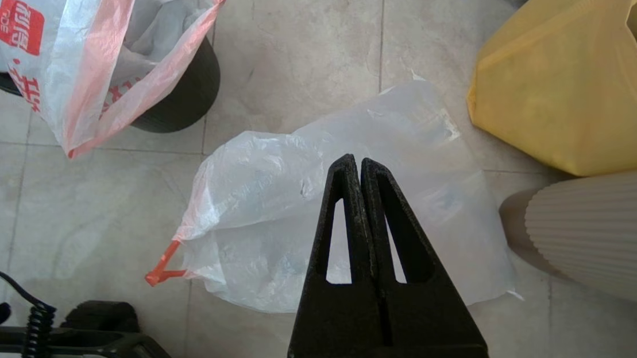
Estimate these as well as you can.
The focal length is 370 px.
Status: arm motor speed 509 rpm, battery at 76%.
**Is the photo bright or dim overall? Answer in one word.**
Dim

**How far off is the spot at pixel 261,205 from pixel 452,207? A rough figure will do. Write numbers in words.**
Thirty-three centimetres

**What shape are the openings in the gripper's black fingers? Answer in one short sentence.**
The openings are long and narrow, tapering toward the fingertips.

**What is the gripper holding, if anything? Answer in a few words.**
Nothing, its fingers look empty.

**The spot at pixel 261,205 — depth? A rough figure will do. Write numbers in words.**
Forty centimetres

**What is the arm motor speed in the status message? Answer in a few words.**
509 rpm

